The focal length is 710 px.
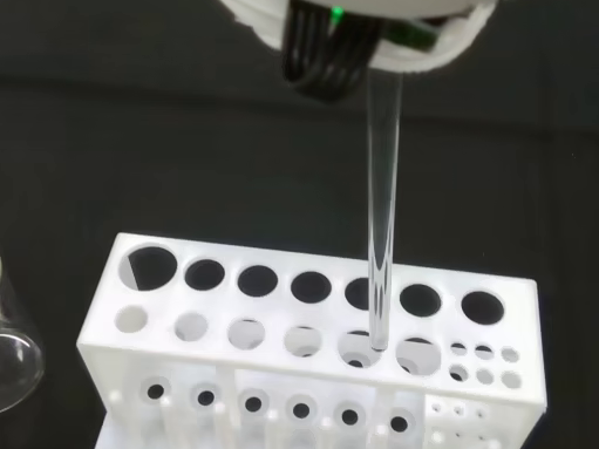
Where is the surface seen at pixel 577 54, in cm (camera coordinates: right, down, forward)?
(24.7, -15.2, 64.5)

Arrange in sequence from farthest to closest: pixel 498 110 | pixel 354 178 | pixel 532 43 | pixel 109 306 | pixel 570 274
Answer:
pixel 532 43 > pixel 498 110 > pixel 354 178 > pixel 570 274 > pixel 109 306

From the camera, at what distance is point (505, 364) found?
0.357 meters

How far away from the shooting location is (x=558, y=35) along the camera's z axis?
661mm

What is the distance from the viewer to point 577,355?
1.501 feet

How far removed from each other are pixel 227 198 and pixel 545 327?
238 mm

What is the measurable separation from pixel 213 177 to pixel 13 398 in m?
0.211

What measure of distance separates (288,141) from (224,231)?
0.103 m

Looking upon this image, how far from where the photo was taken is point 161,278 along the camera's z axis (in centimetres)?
39.9

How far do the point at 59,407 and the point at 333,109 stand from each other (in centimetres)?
31.4

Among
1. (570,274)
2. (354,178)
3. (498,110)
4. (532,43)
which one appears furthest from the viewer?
(532,43)

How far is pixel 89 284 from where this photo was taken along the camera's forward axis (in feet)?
1.584

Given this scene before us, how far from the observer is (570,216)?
20.80 inches

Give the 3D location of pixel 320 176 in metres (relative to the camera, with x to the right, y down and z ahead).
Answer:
(0.016, -0.037, 0.548)

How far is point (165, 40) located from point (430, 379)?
0.425 metres

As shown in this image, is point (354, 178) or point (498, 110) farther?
point (498, 110)

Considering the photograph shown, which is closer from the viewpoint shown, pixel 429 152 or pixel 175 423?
pixel 175 423

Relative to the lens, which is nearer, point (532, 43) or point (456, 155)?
point (456, 155)

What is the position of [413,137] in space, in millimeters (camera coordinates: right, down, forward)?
(92, -70, 577)

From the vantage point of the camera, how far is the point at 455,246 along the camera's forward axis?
0.509 m

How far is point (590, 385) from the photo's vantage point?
1.460ft

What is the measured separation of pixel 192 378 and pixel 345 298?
12.0cm

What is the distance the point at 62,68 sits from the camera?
2.035ft
